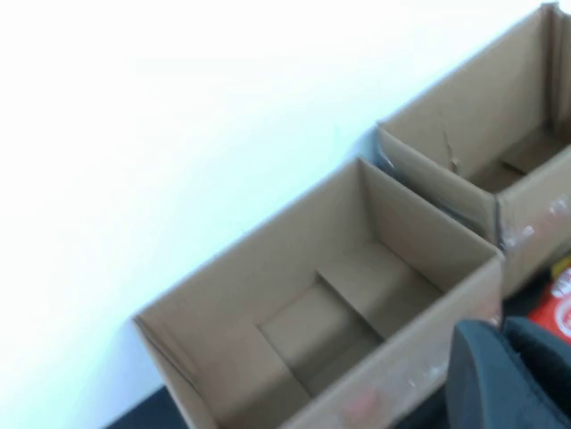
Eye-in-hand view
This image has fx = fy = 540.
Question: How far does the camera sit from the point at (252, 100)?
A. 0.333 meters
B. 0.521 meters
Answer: B. 0.521 meters

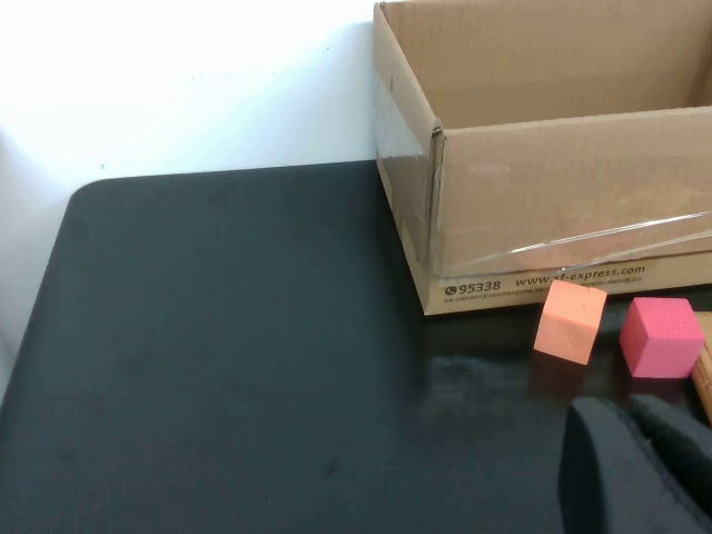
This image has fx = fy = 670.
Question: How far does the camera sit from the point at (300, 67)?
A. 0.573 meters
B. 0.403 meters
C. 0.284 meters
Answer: A. 0.573 meters

